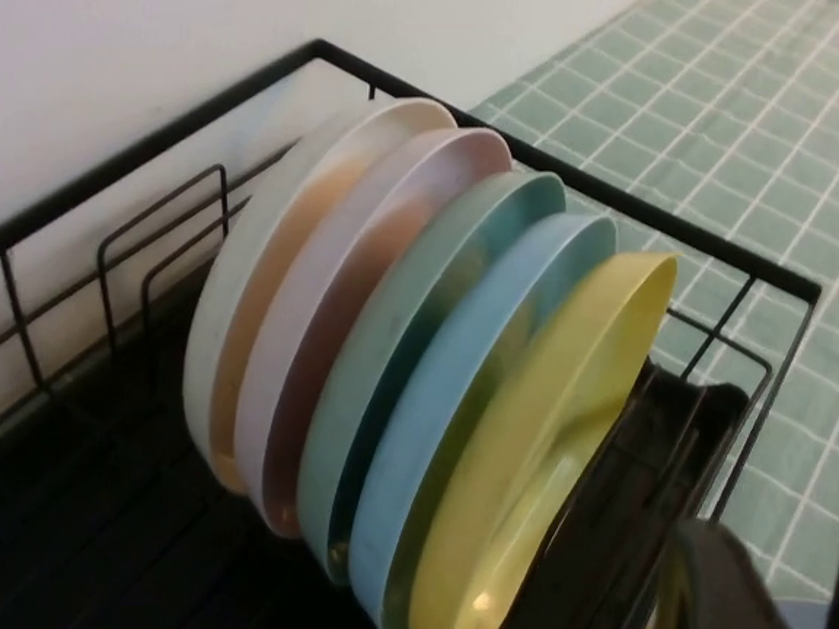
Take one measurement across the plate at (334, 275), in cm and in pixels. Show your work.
True span ~ 14.6 cm
Opposite edges: (246, 482), (450, 130)
Span in pixels = sqrt((450 - 246)**2 + (482 - 130)**2) = 407 px
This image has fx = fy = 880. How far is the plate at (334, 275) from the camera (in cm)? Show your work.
Distance from the camera = focal length * true span / span in pixels = 880 * 14.6 / 407 = 31.6 cm
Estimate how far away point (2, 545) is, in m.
0.41
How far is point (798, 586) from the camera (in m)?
0.45
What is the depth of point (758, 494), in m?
0.48
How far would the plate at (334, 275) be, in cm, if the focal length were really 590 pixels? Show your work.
Distance from the camera = focal length * true span / span in pixels = 590 * 14.6 / 407 = 21.2 cm
